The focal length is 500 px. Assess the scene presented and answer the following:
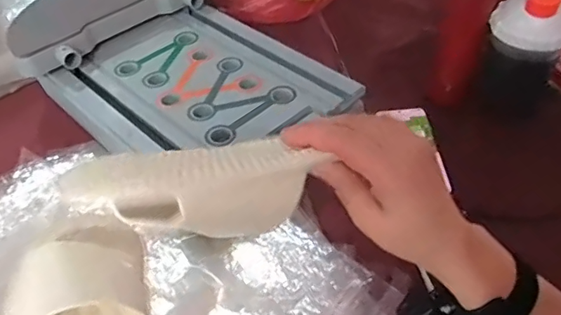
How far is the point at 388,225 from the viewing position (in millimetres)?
340

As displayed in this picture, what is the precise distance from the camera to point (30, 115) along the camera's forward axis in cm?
82.1

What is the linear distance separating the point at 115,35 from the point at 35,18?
0.12m

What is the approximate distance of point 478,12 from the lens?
635 mm

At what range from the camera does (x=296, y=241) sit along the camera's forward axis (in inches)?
21.98

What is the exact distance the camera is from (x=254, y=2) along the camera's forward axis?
912 millimetres

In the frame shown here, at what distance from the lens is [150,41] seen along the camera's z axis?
2.649 ft

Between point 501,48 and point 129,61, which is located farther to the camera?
point 129,61

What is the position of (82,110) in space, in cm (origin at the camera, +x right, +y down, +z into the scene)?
(-27.8, -6.6, 70.1)

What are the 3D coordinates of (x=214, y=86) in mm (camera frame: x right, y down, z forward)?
(-94, -102, 713)

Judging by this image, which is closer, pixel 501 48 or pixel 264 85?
pixel 501 48

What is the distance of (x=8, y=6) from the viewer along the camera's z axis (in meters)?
1.01

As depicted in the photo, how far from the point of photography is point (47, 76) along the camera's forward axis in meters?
0.75

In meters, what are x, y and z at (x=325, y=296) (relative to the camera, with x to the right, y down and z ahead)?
(0.044, 0.136, 0.490)

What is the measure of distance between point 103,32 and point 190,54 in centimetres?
15.2

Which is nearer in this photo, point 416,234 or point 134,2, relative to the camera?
point 416,234

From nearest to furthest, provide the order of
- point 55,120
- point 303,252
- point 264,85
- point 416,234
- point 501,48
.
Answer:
point 416,234
point 303,252
point 501,48
point 264,85
point 55,120

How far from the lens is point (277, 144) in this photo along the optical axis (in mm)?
334

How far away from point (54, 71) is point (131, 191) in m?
0.51

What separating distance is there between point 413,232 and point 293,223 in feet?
0.91

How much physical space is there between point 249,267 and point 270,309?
0.06m

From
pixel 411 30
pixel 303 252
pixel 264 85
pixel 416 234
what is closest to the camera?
pixel 416 234

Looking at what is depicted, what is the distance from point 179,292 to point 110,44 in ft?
1.49
